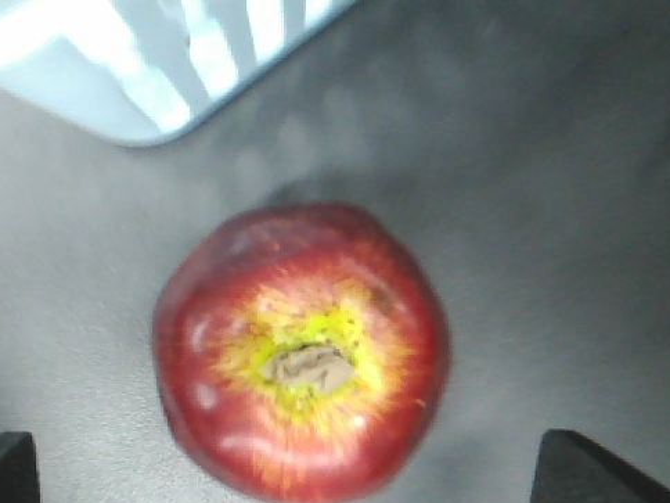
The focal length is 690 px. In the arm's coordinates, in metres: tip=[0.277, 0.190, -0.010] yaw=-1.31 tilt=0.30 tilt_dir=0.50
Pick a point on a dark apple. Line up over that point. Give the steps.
Dark apple: pixel (302, 331)
Spot straight below the gripper: (293, 463)
Offset right in the picture ≈ 0.000 m
Offset up in the picture ≈ 0.025 m
Picture right, in the arm's axes = (cos(yaw), sin(yaw)) = (cos(-1.31), sin(-1.31)) = (0.258, -0.966)
Picture up, in the arm's axes = (-sin(yaw), cos(yaw)) = (0.966, 0.258)
Move = offset right * picture right + offset up * picture up = 0.000 * (0.258, -0.966) + 0.025 * (0.966, 0.258) = (0.024, 0.006) m
New position = tip + move = (0.277, 0.190) + (0.024, 0.006) = (0.301, 0.196) m
Distance to move = sqrt(0.024^2 + 0.006^2) = 0.025 m
Lined up already (within 0.02 m)? 0.025 >= 0.02, so no
